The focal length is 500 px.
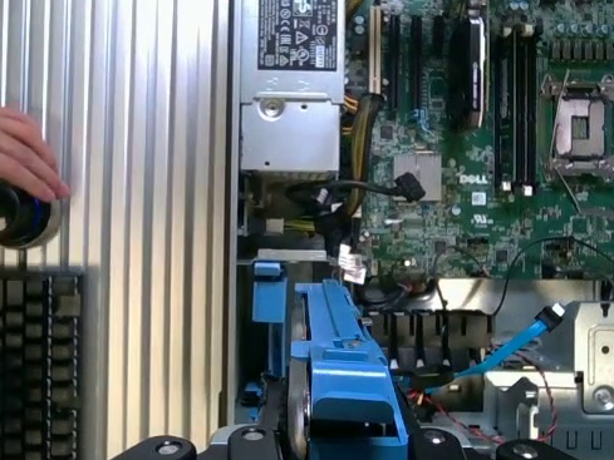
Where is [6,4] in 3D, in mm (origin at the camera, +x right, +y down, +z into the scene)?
(-299, -225, 469)

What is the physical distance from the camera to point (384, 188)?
379 mm

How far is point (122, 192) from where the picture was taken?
47.5cm

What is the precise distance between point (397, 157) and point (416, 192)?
0.07 meters

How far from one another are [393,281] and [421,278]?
0.03 metres

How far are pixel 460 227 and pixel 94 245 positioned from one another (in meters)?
0.35

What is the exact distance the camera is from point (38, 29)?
46.8cm

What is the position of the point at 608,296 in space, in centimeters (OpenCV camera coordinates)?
(29.5, 6.5, 49.3)

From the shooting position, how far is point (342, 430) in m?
0.10

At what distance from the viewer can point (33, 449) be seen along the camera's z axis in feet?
1.45

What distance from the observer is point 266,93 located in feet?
1.02

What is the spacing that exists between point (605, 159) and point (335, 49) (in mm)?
311

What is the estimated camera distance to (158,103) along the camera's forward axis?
1.557 ft

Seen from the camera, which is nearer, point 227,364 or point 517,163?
point 227,364

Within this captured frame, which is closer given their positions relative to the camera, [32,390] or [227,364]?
[227,364]

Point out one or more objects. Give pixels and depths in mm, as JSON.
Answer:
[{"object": "black keyboard", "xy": [9, 370], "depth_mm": 440}, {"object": "round black knob", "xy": [10, 214], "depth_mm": 417}]

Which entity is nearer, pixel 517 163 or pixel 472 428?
pixel 472 428

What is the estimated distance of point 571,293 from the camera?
49.0 centimetres
